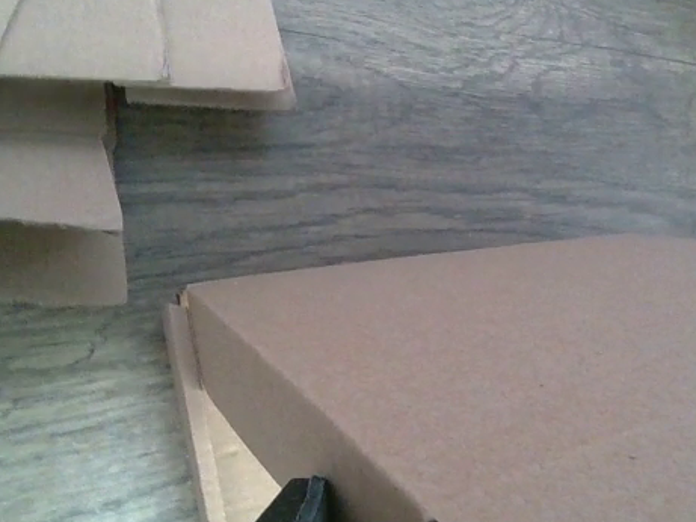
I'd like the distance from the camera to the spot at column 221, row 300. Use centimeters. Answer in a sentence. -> The distance from the camera to the spot at column 221, row 300 is 15.7 centimeters.
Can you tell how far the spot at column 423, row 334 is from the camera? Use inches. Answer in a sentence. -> From where the picture was taken, the spot at column 423, row 334 is about 4.8 inches away.
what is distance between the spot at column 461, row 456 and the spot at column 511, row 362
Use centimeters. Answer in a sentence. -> Between the spot at column 461, row 456 and the spot at column 511, row 362, the distance is 3.4 centimeters.
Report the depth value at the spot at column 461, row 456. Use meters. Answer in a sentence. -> The distance between the lens and the spot at column 461, row 456 is 0.073 meters.
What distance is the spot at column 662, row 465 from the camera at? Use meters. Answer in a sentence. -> The distance between the lens and the spot at column 662, row 465 is 0.068 meters.
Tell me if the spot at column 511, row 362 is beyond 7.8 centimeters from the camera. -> yes
